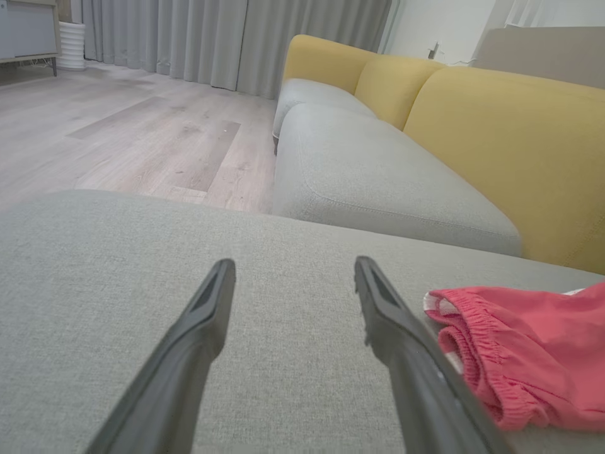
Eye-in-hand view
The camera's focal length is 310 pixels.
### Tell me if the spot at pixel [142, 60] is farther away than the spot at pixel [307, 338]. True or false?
true

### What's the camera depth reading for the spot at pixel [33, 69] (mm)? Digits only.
2403

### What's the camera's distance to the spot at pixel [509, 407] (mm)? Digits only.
196

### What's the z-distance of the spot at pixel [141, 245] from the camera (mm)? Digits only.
311

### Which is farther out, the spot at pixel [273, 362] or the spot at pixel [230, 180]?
spot at pixel [230, 180]

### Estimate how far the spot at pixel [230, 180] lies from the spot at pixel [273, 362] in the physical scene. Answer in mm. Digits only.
1275

